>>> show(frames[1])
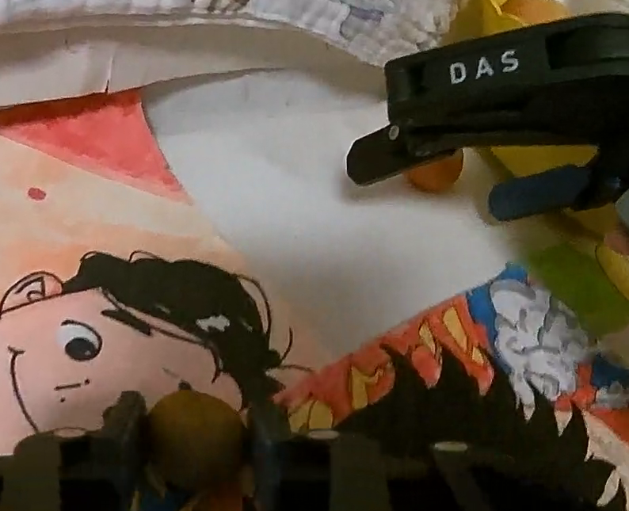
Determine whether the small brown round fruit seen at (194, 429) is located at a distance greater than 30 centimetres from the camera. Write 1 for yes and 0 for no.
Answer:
0
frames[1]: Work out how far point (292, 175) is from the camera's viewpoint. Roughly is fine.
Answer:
29 centimetres
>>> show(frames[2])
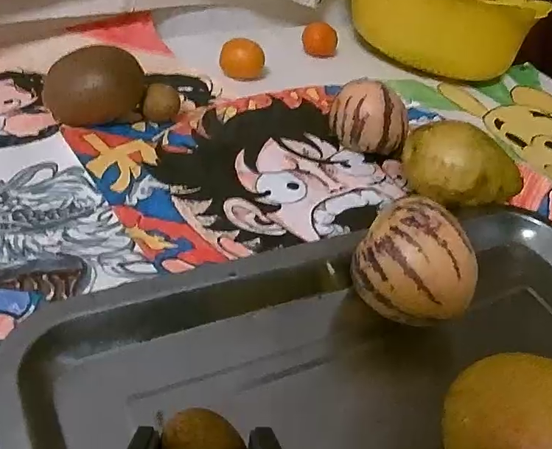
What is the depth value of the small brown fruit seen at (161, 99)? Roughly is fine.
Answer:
34 centimetres
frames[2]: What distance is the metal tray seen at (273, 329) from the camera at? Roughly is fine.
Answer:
22 centimetres
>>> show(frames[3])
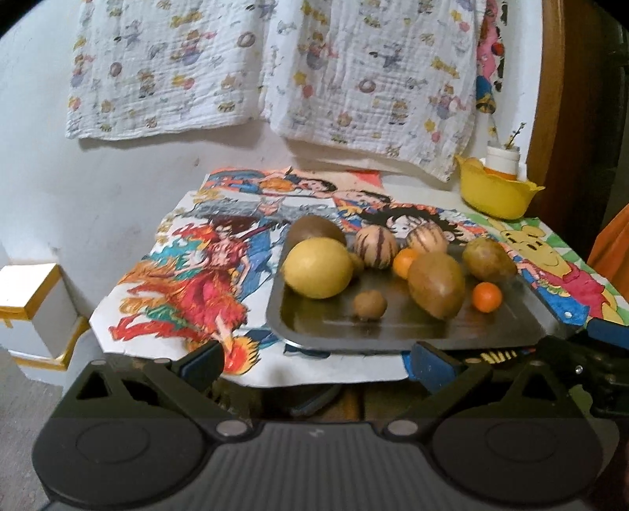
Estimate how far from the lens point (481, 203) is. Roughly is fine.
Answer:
55 centimetres
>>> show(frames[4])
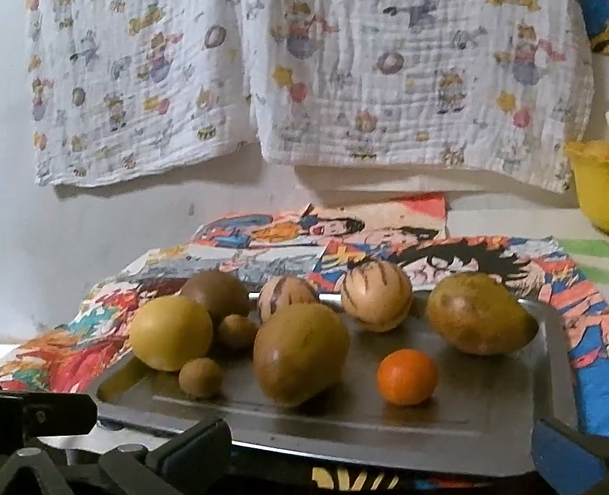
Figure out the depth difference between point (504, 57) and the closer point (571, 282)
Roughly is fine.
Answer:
20 centimetres
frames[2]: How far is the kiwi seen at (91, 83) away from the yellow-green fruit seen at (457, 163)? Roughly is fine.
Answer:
22 centimetres
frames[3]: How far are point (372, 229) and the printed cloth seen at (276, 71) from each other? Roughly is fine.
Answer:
39 centimetres
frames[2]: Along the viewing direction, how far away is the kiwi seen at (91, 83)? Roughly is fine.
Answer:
32 centimetres
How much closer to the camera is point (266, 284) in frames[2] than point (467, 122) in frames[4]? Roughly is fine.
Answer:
37 centimetres
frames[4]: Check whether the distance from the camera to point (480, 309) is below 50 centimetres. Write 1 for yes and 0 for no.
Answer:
1
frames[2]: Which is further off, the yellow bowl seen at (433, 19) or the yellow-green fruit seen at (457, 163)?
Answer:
the yellow bowl
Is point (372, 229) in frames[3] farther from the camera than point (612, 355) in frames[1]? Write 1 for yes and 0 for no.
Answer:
1
